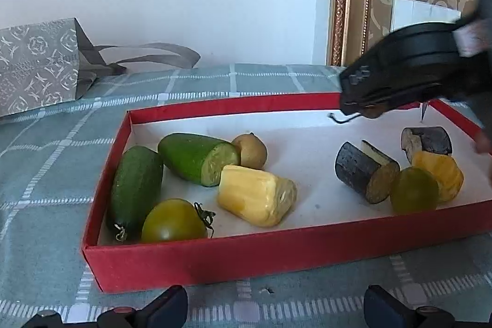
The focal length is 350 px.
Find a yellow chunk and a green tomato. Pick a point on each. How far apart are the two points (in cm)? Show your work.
Yellow chunk: at (260, 197), depth ≈ 20.1 cm
Green tomato: at (415, 190), depth ≈ 20.8 cm
Offset across the image ≈ 9.7 cm
Depth offset = 20.8 - 20.1 = 0.7 cm
Distance = √(offset across the image² + depth offset²) = √(9.7² + 0.7²) = 9.7 cm
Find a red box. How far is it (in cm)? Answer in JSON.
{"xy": [121, 268], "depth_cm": 15.5}
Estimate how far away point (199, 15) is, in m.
0.637
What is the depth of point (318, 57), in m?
0.687
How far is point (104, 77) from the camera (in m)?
0.502
